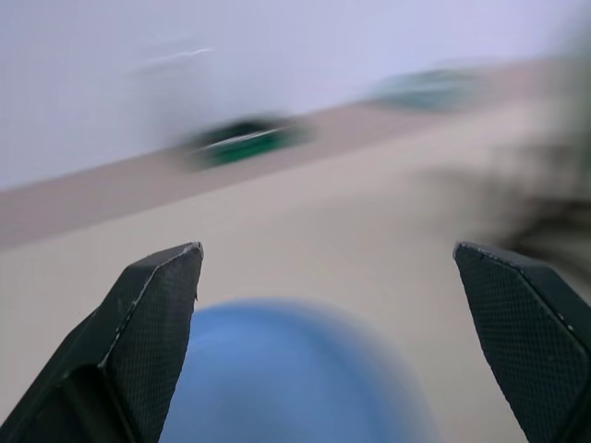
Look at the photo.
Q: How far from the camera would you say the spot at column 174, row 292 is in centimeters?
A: roughly 8.1cm
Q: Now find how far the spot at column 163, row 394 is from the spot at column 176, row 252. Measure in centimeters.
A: roughly 3.1cm
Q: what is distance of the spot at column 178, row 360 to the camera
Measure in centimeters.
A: roughly 8.2cm
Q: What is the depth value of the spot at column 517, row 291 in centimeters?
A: roughly 7.3cm
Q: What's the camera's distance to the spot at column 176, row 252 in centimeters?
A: roughly 8.8cm
